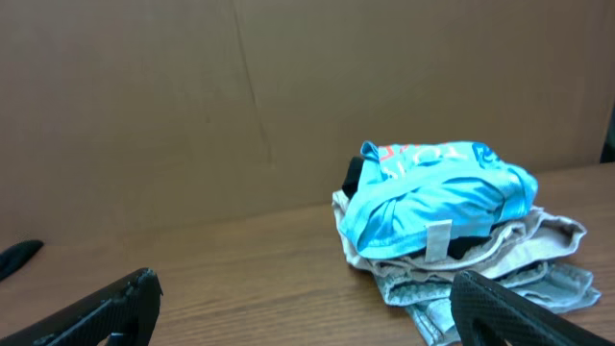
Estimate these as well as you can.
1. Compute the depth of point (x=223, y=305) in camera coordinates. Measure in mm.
451
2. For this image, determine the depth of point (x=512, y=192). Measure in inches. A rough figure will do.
13
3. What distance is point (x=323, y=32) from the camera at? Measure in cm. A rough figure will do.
53
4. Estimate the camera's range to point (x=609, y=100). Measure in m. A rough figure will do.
0.57
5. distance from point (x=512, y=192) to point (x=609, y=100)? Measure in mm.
439
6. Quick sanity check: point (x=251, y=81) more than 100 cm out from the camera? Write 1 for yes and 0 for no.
0
